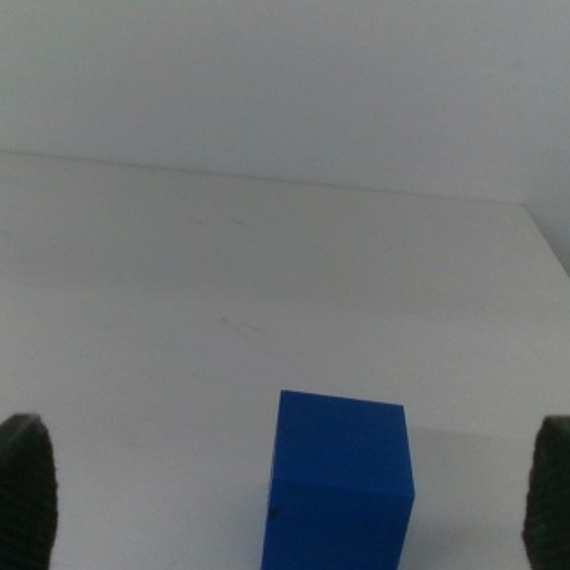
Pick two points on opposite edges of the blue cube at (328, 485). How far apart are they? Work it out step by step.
Actual span ~ 4.8 cm
Endpoints: (270, 479), (415, 495)
Span in pixels = sqrt((415 - 270)**2 + (495 - 479)**2) = 146 px
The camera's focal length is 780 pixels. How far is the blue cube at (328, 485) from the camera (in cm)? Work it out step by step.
Distance = focal length * actual span / span in pixels = 780 * 4.8 / 146 = 25.6 cm
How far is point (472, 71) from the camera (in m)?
0.604
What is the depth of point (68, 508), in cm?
31.0
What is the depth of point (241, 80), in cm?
61.7
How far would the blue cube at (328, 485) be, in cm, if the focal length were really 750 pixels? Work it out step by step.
Distance = focal length * actual span / span in pixels = 750 * 4.8 / 146 = 24.7 cm
